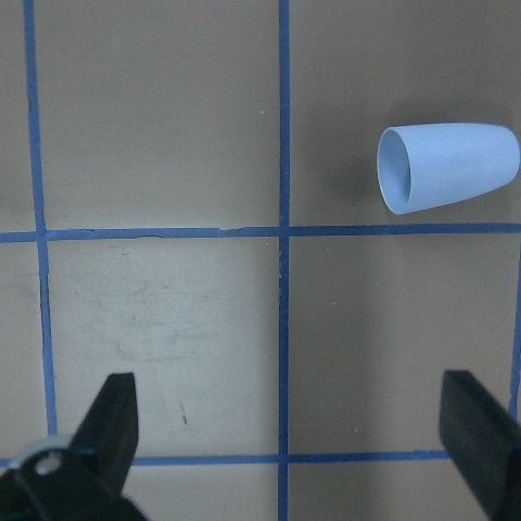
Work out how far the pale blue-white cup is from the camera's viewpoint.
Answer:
That's 42.5 centimetres.
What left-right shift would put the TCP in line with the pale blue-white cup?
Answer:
Maybe 13.3 centimetres to the right.
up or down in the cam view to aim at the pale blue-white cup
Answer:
Up.
